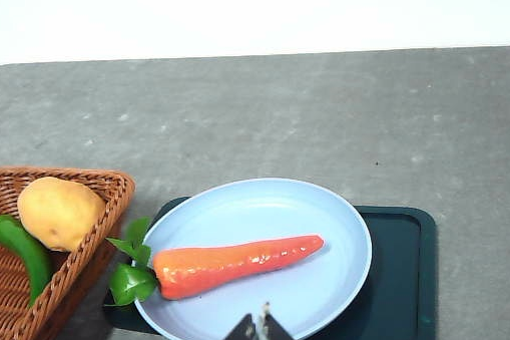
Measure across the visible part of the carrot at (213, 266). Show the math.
Real span ≈ 13.2 cm
Edge pixels: (156, 276), (317, 250)
Span in the image = √((317 − 156)² + (276 − 250)²) = 163 px
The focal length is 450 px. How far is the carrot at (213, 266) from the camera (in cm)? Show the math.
Depth = focal length × real span / span in the image = 450 × 13.2 / 163 = 36.4 cm
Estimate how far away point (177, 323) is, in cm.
34.9
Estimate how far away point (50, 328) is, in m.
0.344
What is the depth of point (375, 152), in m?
0.495
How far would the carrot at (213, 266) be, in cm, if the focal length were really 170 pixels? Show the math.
Depth = focal length × real span / span in the image = 170 × 13.2 / 163 = 13.8 cm
